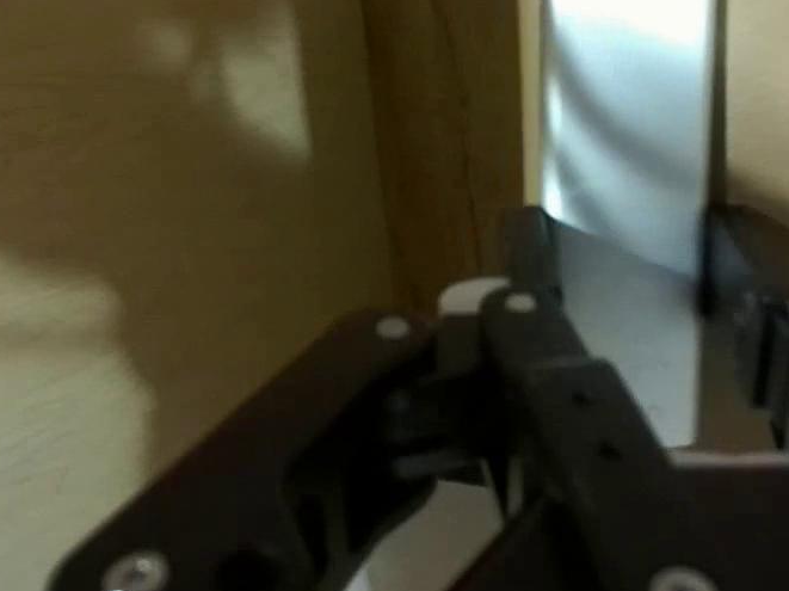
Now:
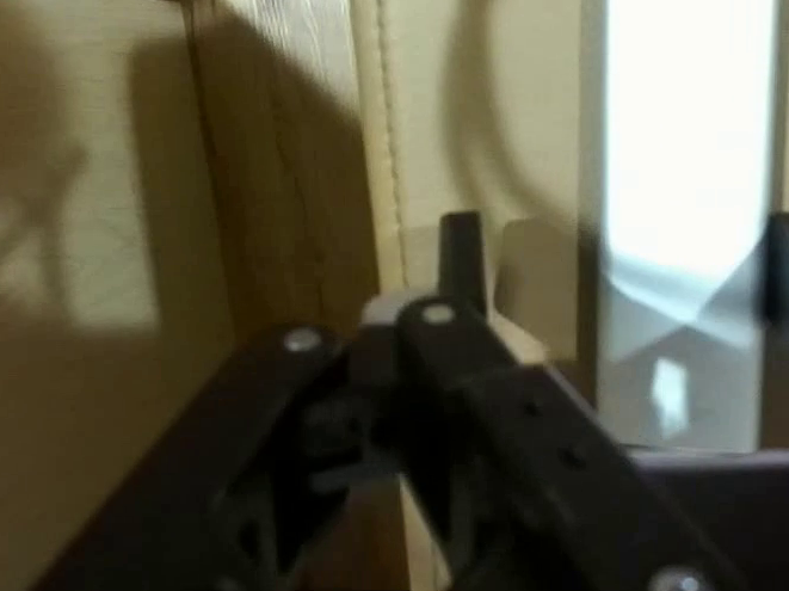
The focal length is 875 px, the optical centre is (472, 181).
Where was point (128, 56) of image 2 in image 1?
out of view
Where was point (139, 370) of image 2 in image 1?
[292, 195]
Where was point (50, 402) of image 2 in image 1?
[213, 213]
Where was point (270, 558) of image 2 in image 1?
on the gripper
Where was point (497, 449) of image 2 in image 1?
on the gripper
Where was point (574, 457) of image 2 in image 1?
on the gripper
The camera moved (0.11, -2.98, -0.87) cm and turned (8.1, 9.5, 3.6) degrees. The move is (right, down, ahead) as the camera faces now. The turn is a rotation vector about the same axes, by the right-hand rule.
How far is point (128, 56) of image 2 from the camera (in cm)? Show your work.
Same point in image 1: out of view, so can't triangulate
Depth by eye ≈ 84.6 cm
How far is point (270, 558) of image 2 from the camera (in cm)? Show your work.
Same point in image 1: it moves with the camera, so can't triangulate
Depth by eye ≈ 10.0 cm
